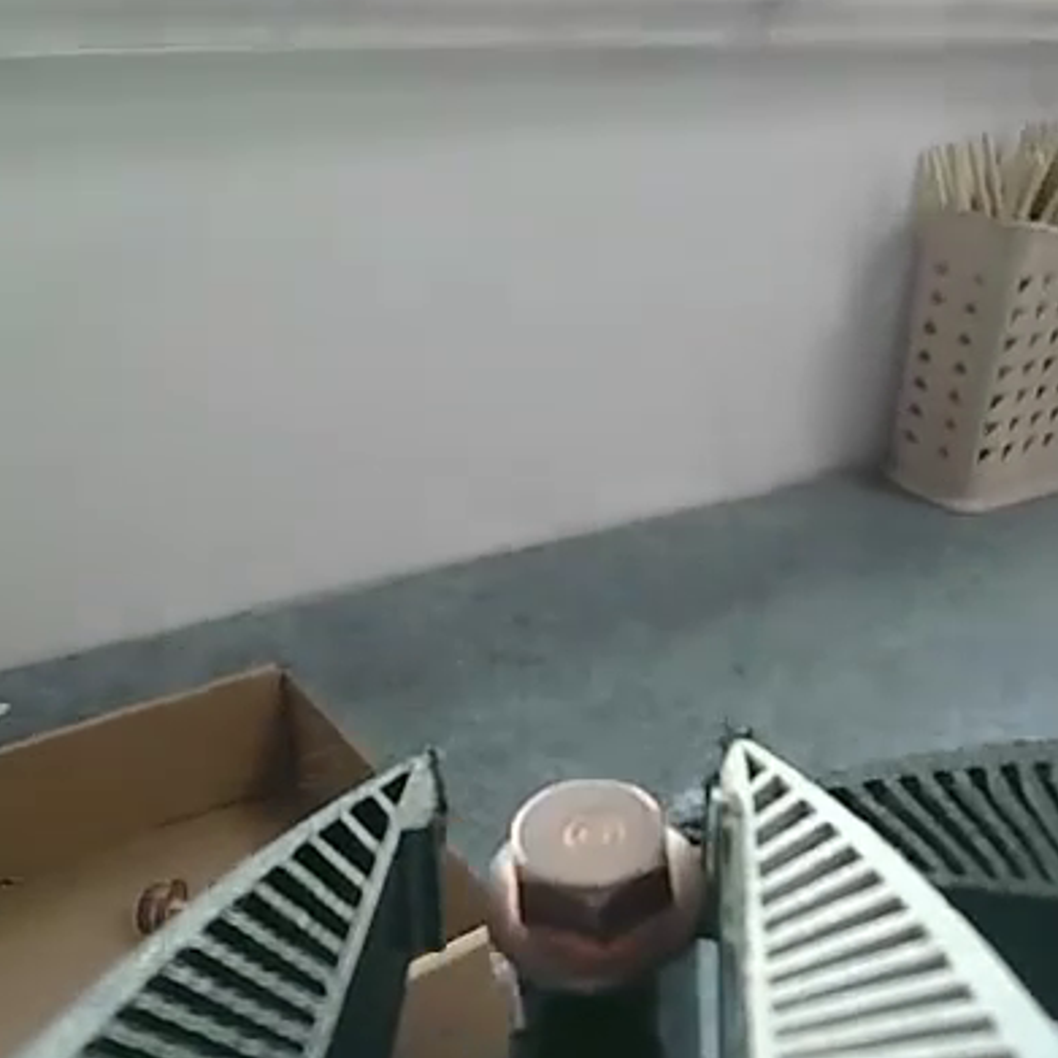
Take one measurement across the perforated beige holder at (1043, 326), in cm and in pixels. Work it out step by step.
True size ≈ 15.3 cm
Edge pixels: (1019, 502), (1057, 228)
Size in the image = √((1057 − 1019)² + (502 − 228)²) = 277 px
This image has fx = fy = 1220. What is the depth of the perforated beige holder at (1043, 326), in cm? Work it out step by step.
Depth = focal length × true size ÷ size in the image = 1220 × 15.3 ÷ 277 = 67.4 cm
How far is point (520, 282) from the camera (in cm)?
55.1
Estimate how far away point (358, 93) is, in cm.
47.7
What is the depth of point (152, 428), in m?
0.499
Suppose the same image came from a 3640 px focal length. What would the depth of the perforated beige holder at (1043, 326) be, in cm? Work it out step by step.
Depth = focal length × true size ÷ size in the image = 3640 × 15.3 ÷ 277 = 201.1 cm
